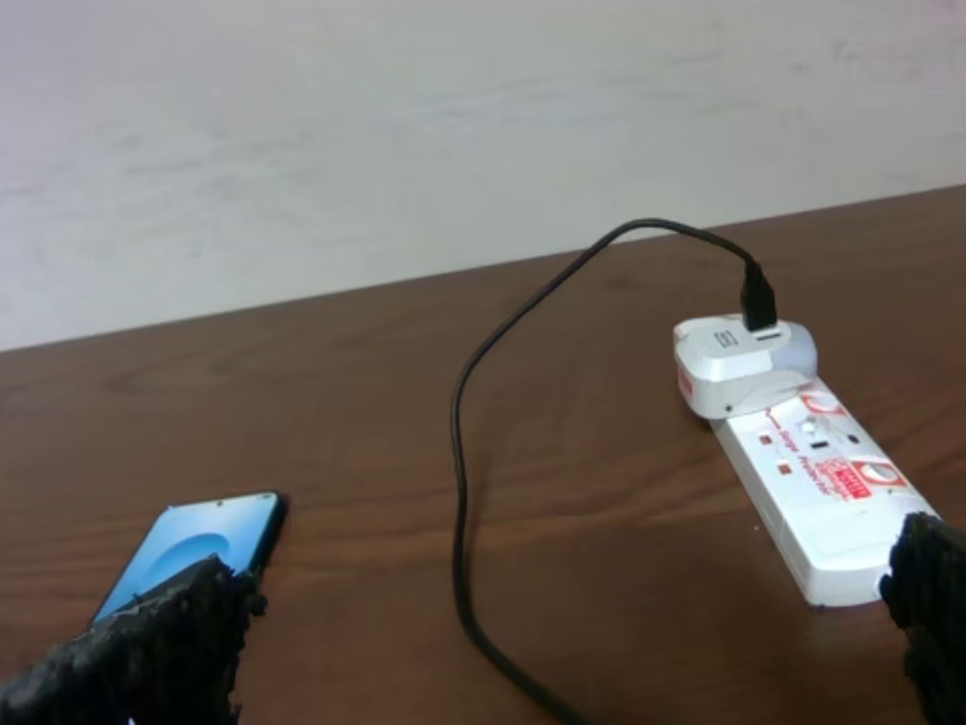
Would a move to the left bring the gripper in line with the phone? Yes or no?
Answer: Yes
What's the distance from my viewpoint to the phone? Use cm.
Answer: 34.2
